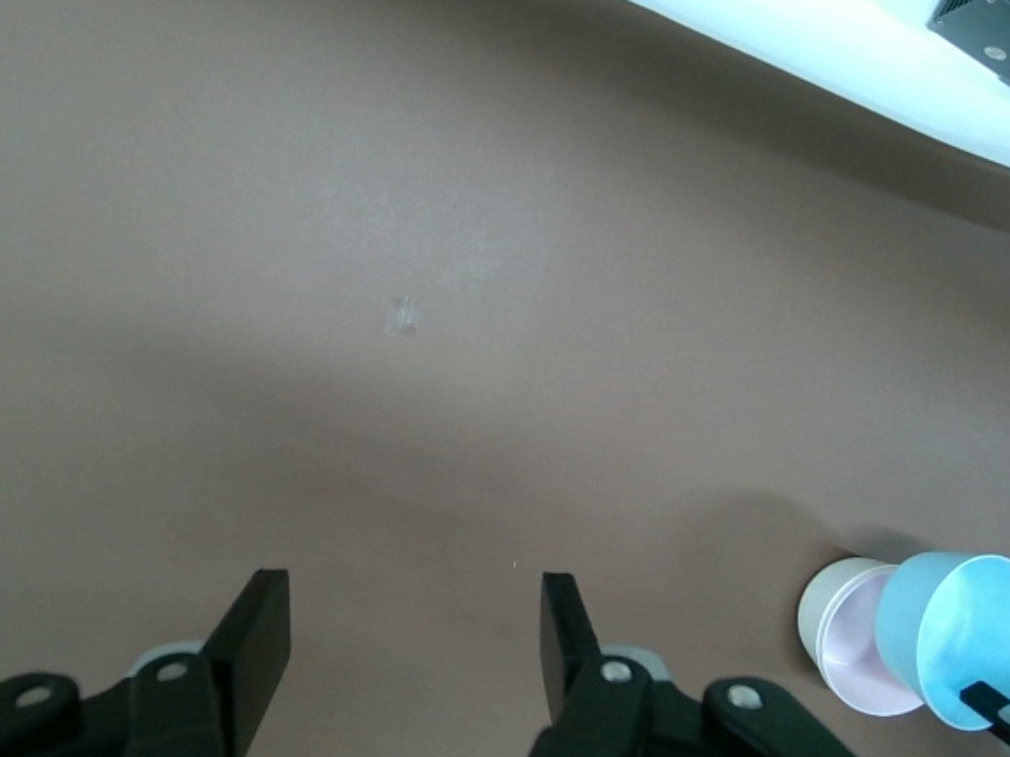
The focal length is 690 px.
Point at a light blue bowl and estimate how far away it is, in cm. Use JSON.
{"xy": [949, 602], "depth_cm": 47.8}
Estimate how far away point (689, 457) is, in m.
0.548
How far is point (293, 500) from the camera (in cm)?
51.6
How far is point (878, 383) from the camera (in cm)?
56.1
